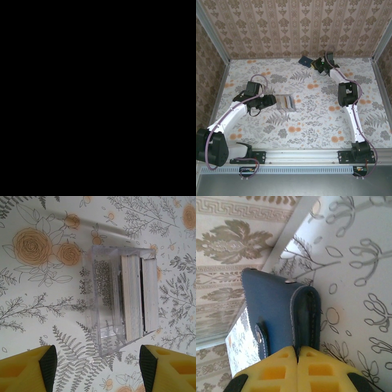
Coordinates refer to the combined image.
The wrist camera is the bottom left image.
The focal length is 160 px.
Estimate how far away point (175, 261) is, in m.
0.286
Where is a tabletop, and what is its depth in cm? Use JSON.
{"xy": [25, 298], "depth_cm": 17.1}
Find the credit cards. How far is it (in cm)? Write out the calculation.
Pixel: (136, 298)
Endpoints: (130, 255), (135, 339)
Span in pixels = √((135 − 130)² + (339 − 255)²) = 84 px
Real span ≈ 8.3 cm
Depth = focal length × real span / span in pixels = 160 × 8.3 / 84 = 15.8 cm
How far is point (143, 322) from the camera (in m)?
0.184
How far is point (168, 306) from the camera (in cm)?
28.5
